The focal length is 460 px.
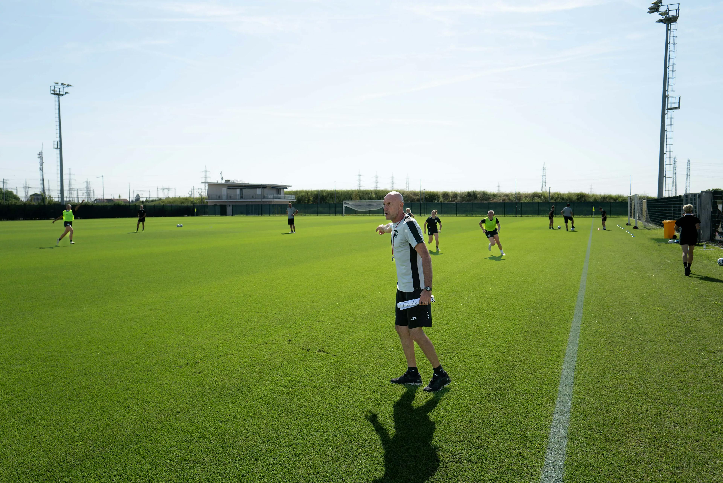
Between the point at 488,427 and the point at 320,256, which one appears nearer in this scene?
the point at 488,427

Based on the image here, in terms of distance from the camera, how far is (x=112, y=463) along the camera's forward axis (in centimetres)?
345

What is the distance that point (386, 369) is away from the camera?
207 inches

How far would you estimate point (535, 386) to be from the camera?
472 cm

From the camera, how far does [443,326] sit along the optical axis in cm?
695

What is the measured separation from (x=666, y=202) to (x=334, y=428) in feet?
114

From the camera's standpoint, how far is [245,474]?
329 cm

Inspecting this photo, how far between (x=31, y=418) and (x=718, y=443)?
5738 mm

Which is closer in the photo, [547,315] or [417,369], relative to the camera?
[417,369]

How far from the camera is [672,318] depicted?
742 cm

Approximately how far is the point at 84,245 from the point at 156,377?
1824cm

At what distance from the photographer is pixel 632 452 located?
3.51 m

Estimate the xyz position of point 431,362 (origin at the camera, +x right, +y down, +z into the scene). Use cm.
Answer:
(72, 124, 477)

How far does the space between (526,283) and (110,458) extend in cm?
906

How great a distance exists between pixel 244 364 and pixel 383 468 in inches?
101

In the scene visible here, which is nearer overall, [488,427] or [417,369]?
[488,427]

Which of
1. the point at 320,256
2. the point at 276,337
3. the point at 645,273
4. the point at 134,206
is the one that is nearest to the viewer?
the point at 276,337

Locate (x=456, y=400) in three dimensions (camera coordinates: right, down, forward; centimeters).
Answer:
(90, 151, 441)

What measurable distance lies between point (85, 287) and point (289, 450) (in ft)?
28.8

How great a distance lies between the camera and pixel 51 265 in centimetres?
1392

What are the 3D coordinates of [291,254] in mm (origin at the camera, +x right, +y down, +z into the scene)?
(-2521, 476, 16781)

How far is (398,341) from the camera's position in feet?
20.5

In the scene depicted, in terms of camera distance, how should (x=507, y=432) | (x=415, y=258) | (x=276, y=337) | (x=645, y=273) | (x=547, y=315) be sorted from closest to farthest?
(x=507, y=432), (x=415, y=258), (x=276, y=337), (x=547, y=315), (x=645, y=273)
